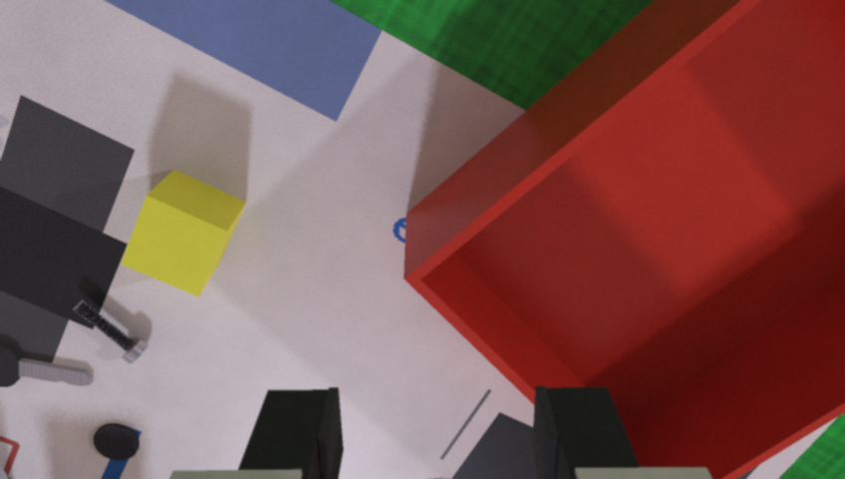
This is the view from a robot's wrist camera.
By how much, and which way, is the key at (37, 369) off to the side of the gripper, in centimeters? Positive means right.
-17.5
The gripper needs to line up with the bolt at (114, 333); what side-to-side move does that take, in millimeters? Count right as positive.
-135
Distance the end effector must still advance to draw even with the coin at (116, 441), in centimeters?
13.2
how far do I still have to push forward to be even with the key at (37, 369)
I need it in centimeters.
13.0
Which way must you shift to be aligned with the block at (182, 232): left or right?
left
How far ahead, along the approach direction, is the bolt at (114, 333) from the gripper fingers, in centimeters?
12.6
